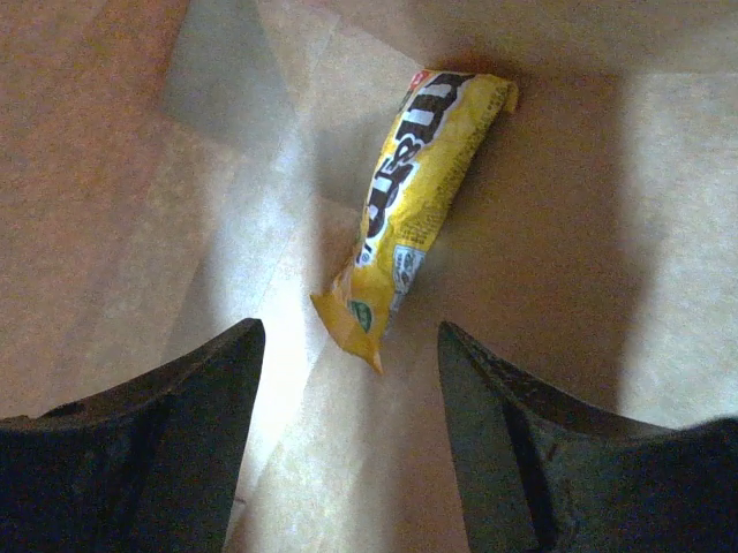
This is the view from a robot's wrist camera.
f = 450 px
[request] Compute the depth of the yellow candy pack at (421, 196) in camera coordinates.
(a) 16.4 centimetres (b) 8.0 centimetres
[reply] a
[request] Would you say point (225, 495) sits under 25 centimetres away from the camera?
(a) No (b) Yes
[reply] b
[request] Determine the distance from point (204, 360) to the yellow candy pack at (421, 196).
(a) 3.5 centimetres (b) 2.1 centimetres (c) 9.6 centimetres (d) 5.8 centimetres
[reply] c
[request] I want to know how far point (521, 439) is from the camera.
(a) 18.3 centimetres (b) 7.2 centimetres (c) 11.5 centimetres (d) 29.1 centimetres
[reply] b
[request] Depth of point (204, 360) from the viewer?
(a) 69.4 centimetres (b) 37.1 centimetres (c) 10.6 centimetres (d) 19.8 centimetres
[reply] c
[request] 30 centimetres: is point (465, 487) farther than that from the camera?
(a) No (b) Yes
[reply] a
